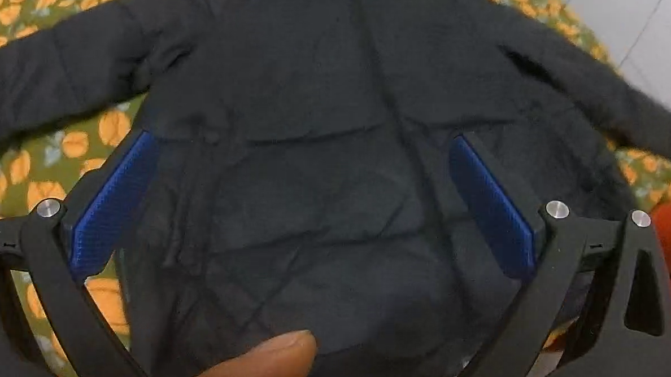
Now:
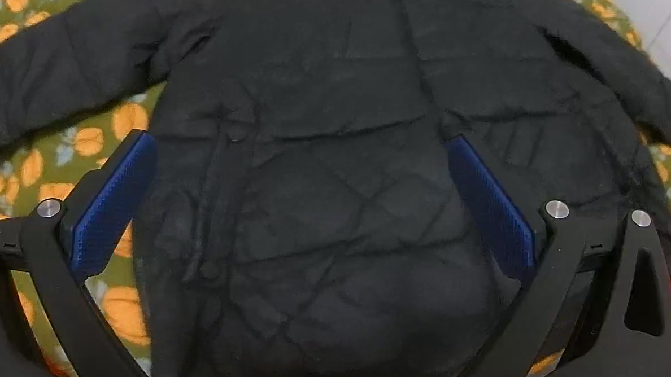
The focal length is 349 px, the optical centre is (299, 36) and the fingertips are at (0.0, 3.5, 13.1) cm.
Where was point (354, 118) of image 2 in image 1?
[321, 125]
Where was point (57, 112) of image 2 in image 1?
[46, 116]
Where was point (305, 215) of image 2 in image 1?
[274, 209]
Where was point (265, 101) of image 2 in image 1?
[239, 109]
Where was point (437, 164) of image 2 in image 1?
[398, 165]
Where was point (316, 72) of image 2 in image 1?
[285, 84]
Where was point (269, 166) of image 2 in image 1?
[241, 166]
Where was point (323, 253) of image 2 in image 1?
[291, 243]
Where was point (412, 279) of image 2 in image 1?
[375, 267]
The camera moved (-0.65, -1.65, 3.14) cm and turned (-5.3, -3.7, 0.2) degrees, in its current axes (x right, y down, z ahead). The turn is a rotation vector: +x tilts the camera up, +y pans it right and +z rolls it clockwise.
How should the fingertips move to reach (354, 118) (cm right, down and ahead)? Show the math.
Match in image 1: (321, 125)
Lens distortion: small
Without the rotation = (321, 125) rotated by (5.3, 3.7, -0.2) degrees = (343, 92)
Shift in y = 92 − 118 = -26 px
Pixels from centre = 92 − 36 = 56 px
Depth = (focal length × move down − pixels from centre × move ahead) ÷ shift = (349 × (-1.65) − 56 × 3.14) ÷ (-26) = (-575.85 − 175.84) ÷ (-26) = -751.69 ÷ (-26) = 28.9 cm
Right of the camera ≈ 4.7 cm
Down from the camera ≈ 7.0 cm
From the fingertips = (right, down, depth) − fingertips = (4.7, 7.0, 28.9) − (0.0, 3.5, 13.1) = (4.7, 3.5, 15.8) cm
Between the fingers? no
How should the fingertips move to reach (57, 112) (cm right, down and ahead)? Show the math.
Match in image 1: (46, 116)
Lens distortion: too large to triangulate
Depth ≈ 26.0 cm
Right of the camera ≈ -22.4 cm
Down from the camera ≈ 7.0 cm
From the fingertips = (right, down, depth) − fingertips = (-22.4, 7.0, 26.0) − (0.0, 3.5, 13.1) = (-22.4, 3.5, 12.9) cm
Between the fingers? no
